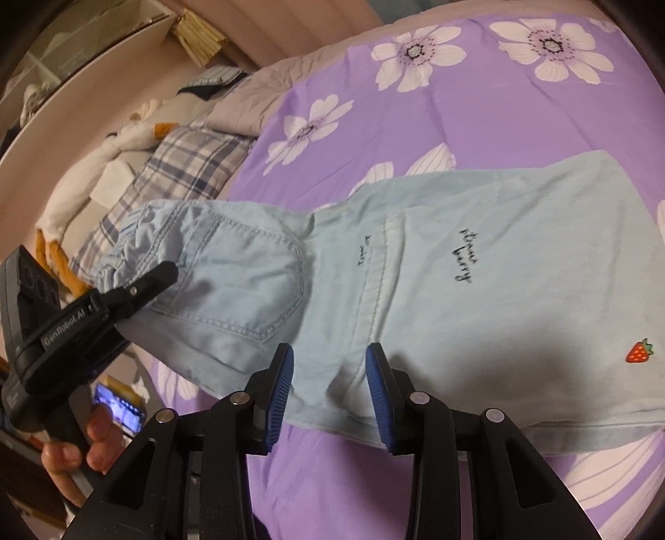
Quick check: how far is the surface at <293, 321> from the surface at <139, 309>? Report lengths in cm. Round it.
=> It's about 12 centimetres.
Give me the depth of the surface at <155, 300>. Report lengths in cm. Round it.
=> The camera is 15 centimetres from the surface at <155, 300>.
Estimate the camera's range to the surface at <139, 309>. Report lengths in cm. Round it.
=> It's 13 centimetres away.
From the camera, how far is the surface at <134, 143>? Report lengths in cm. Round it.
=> It's 71 centimetres away.
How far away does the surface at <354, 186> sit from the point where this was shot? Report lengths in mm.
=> Looks like 279 millimetres.
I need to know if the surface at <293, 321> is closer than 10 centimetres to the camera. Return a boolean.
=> false
